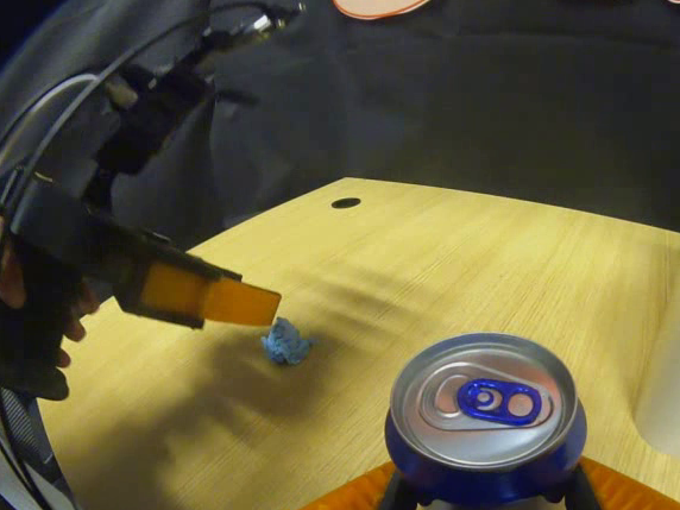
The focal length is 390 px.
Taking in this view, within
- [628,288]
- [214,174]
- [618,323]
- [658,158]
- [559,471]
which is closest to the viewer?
[559,471]

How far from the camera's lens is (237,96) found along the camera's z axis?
72.9 cm

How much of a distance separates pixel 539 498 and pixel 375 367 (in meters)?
0.23

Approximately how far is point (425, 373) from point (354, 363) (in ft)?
0.72

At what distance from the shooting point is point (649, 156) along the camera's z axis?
1.216 feet

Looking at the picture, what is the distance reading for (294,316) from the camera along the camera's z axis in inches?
15.79

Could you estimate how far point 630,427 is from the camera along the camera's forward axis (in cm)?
18.2

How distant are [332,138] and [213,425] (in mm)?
614

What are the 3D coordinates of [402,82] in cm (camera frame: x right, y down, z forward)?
(7.8, -33.3, 58.8)

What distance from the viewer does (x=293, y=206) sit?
723 millimetres

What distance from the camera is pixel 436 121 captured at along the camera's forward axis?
59.6 centimetres

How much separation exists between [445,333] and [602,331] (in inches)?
5.81

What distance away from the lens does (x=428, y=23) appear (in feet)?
1.57

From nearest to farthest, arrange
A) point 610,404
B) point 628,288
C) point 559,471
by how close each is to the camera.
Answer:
point 559,471 → point 610,404 → point 628,288

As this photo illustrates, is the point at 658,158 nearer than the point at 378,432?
No

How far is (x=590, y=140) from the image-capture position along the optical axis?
0.43m

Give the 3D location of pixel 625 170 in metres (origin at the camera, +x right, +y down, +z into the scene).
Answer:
(0.378, -0.152, 0.411)

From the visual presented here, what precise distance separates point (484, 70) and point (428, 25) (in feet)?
0.41

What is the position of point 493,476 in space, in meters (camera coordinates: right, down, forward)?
(0.036, 0.066, 0.079)

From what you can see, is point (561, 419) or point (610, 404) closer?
point (561, 419)

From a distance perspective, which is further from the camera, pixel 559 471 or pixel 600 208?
pixel 600 208

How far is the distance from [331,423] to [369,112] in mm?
611

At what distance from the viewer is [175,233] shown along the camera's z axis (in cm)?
84.4
